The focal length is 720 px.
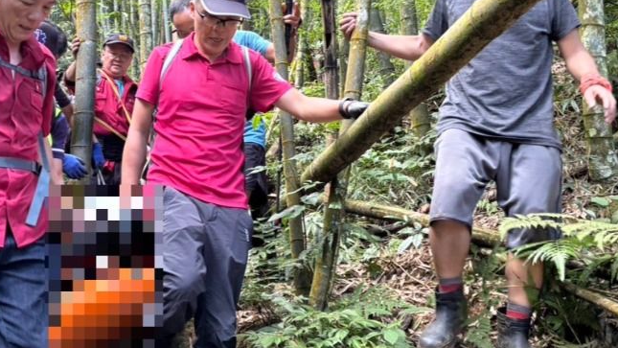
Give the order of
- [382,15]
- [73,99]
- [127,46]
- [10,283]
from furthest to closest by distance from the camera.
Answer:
[382,15]
[127,46]
[73,99]
[10,283]

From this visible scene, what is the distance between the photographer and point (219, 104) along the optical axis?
10.5 feet

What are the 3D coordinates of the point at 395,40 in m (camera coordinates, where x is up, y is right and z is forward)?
(0.61, 0.39, 3.42)

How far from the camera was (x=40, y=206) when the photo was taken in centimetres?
262

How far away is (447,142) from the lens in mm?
3310

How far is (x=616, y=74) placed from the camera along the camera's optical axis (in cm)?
542

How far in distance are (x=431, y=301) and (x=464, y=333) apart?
0.44 m

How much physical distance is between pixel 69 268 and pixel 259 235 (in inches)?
72.5

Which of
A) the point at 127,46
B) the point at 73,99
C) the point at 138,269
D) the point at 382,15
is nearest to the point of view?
the point at 138,269

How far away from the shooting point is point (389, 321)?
3501 mm

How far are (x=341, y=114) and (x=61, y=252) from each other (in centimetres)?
129

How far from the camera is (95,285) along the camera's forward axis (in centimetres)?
296

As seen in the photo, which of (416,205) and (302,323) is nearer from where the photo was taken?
(302,323)

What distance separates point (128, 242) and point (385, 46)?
146 cm

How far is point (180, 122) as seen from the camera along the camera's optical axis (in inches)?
124

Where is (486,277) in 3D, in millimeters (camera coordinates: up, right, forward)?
(-458, 769, 3280)

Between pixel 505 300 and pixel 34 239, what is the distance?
208cm

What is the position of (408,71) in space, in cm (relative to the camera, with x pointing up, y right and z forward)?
(30, 29, 220)

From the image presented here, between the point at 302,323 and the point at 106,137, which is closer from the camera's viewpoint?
the point at 302,323

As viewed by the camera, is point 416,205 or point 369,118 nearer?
point 369,118

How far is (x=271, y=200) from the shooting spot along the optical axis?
511 centimetres

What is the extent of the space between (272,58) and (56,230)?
6.74 feet

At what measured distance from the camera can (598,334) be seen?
3251mm
